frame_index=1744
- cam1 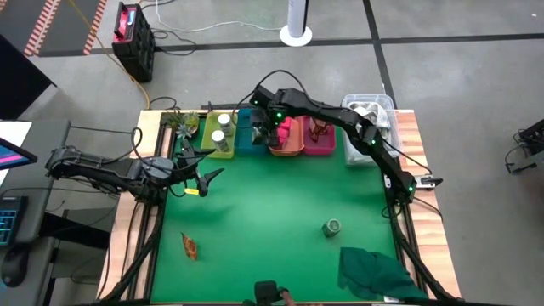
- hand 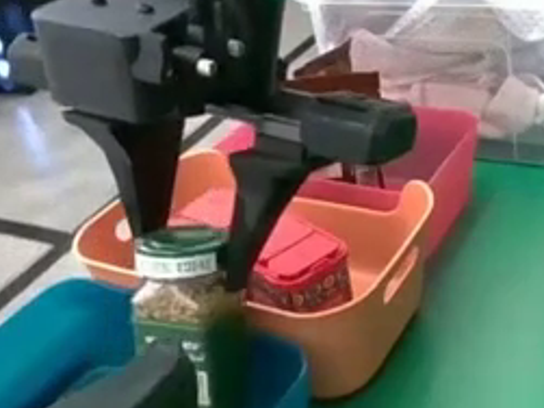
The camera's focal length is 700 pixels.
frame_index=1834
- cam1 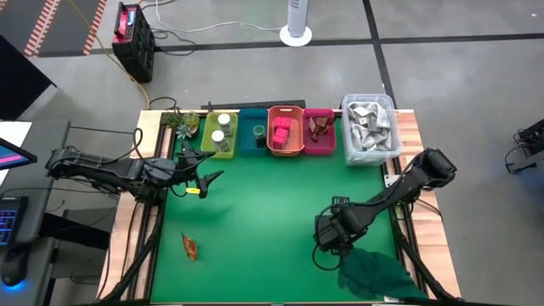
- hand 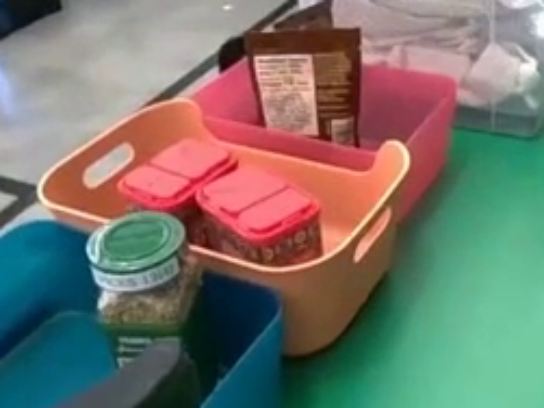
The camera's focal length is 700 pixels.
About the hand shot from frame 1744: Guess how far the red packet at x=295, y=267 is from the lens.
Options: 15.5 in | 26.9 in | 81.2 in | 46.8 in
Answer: 15.5 in
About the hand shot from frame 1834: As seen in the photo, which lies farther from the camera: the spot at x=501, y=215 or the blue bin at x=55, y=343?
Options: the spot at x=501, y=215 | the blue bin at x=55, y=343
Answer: the spot at x=501, y=215
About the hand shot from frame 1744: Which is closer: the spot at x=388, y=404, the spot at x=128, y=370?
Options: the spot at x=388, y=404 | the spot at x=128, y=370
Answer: the spot at x=128, y=370
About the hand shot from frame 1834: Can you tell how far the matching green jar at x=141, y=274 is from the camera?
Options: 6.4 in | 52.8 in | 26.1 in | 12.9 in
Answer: 12.9 in
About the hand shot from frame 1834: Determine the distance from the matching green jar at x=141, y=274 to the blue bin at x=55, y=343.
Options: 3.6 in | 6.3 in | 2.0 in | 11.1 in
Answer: 6.3 in
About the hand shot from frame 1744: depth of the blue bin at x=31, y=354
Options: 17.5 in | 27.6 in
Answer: 17.5 in
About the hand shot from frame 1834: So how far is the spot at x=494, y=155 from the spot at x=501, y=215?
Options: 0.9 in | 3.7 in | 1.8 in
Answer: 3.7 in
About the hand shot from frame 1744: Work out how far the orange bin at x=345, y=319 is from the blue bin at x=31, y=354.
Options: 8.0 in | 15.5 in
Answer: 8.0 in
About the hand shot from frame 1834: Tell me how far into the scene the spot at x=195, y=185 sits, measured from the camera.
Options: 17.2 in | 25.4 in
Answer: 17.2 in
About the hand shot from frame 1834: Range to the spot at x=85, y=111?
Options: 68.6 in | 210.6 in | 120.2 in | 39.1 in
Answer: 120.2 in
